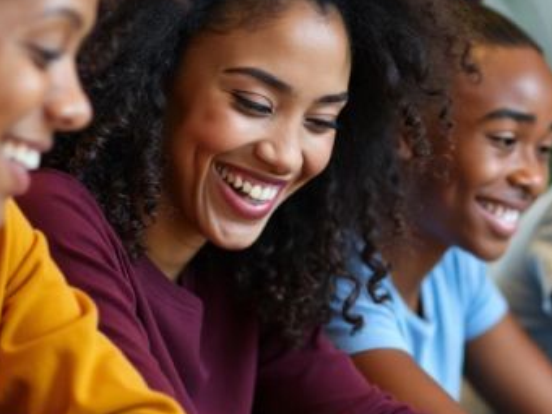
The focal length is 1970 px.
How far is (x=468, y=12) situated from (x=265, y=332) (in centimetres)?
41

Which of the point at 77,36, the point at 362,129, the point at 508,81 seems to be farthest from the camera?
the point at 508,81

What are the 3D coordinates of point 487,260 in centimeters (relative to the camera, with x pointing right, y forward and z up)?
(26, 243, -7)

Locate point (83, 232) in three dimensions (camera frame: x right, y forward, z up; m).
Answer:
(-0.16, 1.71, -0.02)

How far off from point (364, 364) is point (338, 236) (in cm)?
24

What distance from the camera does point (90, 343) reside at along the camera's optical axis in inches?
58.6

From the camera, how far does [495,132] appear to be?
239 cm

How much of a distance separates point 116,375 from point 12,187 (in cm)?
20

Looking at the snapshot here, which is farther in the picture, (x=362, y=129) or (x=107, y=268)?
(x=362, y=129)

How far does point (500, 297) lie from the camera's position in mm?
2598

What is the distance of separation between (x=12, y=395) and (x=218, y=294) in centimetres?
54

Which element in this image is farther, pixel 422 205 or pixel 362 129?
pixel 422 205

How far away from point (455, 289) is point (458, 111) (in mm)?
251

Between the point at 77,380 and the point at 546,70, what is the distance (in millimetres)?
1131

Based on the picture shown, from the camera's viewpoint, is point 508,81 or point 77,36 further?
point 508,81

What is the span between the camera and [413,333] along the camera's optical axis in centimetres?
239

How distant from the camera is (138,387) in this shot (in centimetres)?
146

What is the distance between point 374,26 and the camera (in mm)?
1940

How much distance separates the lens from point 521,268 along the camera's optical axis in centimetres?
277

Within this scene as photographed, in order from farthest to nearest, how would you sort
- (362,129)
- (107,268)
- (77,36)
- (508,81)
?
(508,81) → (362,129) → (107,268) → (77,36)

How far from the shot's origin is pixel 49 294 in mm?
1509

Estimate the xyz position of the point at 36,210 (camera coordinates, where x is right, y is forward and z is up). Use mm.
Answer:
(-203, 1697, -3)

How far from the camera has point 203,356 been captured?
6.33 ft
